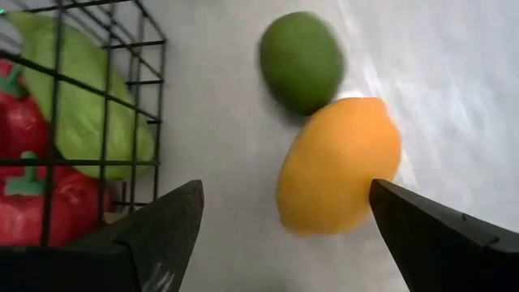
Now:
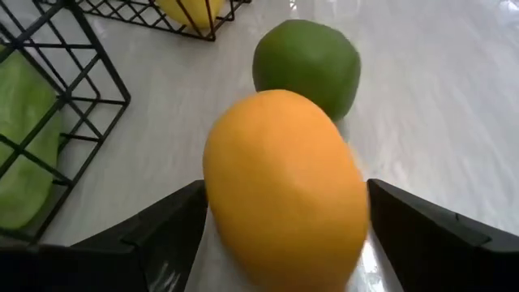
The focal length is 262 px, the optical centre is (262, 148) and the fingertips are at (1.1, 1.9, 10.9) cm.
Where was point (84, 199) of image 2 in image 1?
[173, 130]
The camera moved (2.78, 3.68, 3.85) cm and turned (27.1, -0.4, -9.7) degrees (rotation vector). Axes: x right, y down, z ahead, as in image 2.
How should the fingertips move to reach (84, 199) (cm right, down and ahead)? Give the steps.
Same point in image 1: (173, 130)
Lens distortion: small
Corrected for the turn = (173, 130) rotated by (-27.1, 0.4, 9.7) degrees = (162, 243)
Disparity in x = 162 - 84 = 78 px
Pixels from centre = 162 - 262 = -100 px
Depth = (focal length * move right - pixels from centre * move ahead) / disparity = (262 * 2.78 - (-100) * 3.85) / 78 = (728.36 - (-385)) / 78 = 1113.36 / 78 = 14.3 cm
Right of the camera ≈ -9.9 cm
Down from the camera ≈ 2.8 cm
Offset = (right, down, depth) - fingertips = (-9.9, 2.8, 14.3) - (1.1, 1.9, 10.9) = (-11.0, 0.9, 3.4) cm
Between the fingers? no
